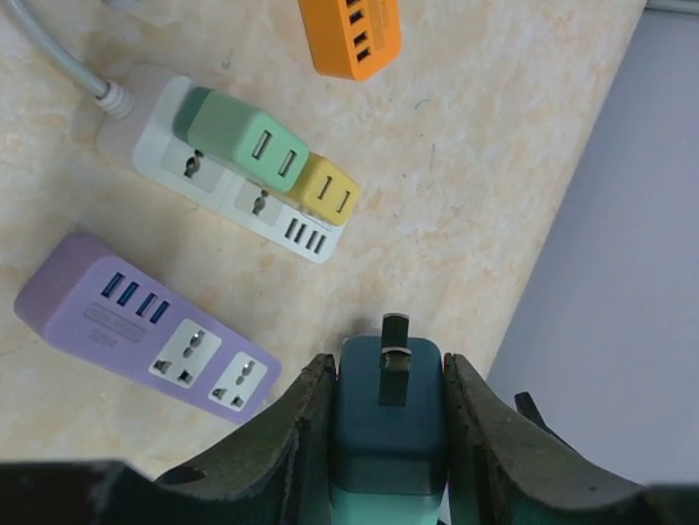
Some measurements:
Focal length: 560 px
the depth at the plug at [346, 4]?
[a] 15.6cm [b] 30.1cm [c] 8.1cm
b
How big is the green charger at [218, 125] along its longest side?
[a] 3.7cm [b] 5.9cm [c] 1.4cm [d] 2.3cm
b
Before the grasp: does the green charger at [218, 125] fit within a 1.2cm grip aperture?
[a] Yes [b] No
b
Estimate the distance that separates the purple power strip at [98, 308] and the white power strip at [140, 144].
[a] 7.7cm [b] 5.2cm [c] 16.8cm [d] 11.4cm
a
